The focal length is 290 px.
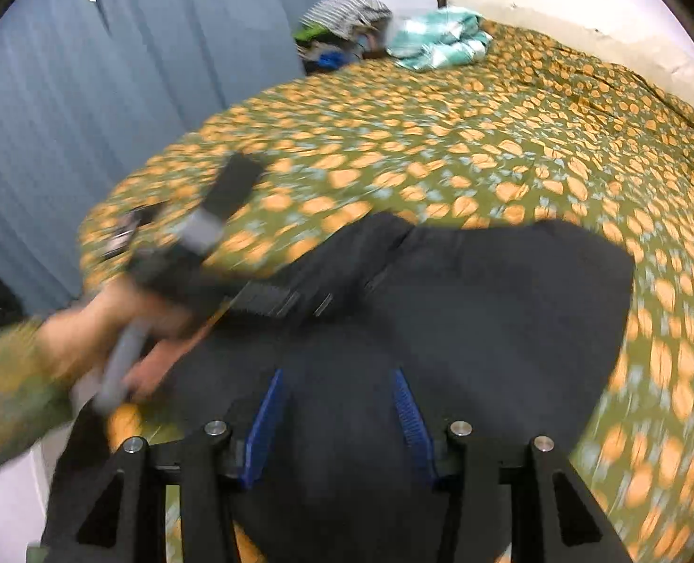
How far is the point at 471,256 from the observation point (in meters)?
0.21

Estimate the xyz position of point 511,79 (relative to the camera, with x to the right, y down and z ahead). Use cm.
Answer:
(59.6, -73.6, 73.1)

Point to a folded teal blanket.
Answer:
(438, 40)

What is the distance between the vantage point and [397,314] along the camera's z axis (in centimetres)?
20.0

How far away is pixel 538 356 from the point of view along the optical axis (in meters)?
0.16

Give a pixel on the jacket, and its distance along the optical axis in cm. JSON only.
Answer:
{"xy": [485, 309], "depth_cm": 18.9}

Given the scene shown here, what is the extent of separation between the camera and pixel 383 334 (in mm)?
192

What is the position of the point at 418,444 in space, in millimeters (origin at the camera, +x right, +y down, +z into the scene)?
(23, 51, 79)

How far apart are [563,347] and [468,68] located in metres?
1.20

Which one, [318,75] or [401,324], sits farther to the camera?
[318,75]

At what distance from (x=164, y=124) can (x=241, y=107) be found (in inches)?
34.78

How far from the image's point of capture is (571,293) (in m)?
0.18

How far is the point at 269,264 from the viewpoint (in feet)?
1.08

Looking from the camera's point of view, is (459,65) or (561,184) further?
(459,65)

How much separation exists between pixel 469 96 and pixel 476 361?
2.610ft

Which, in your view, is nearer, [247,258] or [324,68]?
[247,258]

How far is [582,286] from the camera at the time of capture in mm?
175

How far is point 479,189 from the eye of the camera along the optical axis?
360 mm

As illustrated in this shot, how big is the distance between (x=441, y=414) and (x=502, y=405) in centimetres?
8.8
